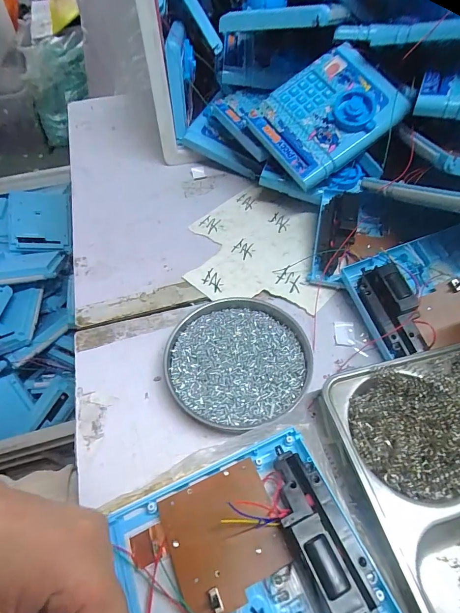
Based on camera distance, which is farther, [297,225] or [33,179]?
[33,179]

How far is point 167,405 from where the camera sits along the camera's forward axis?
32.5cm

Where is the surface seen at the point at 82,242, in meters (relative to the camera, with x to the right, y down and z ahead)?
(-0.191, -0.083, 0.451)

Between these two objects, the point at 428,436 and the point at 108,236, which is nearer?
the point at 428,436

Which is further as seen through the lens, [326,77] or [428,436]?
[326,77]

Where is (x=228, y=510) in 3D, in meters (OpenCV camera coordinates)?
(-0.001, 0.140, 0.239)

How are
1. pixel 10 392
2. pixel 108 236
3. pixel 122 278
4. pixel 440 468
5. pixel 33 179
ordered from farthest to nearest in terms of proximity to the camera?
pixel 33 179
pixel 10 392
pixel 108 236
pixel 122 278
pixel 440 468

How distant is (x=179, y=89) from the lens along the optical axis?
0.521m

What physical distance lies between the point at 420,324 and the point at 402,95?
0.935 ft

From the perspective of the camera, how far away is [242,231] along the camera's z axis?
18.23 inches

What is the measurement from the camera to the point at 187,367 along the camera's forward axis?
33.6 centimetres

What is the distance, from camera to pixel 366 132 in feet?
1.365

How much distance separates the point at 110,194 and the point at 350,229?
0.357 m

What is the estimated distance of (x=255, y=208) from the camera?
1.638ft

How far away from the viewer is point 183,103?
1.770 feet

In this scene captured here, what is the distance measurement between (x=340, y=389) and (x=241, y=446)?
9.5 centimetres

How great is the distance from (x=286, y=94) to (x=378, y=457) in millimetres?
428

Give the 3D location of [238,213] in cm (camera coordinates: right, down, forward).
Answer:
(1.2, -13.1, 49.1)

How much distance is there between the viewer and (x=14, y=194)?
857 mm

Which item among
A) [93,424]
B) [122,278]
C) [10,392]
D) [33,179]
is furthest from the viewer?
[33,179]

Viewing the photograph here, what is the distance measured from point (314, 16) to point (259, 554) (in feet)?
1.728

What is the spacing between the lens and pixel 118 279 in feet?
1.379

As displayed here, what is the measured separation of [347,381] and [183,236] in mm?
284
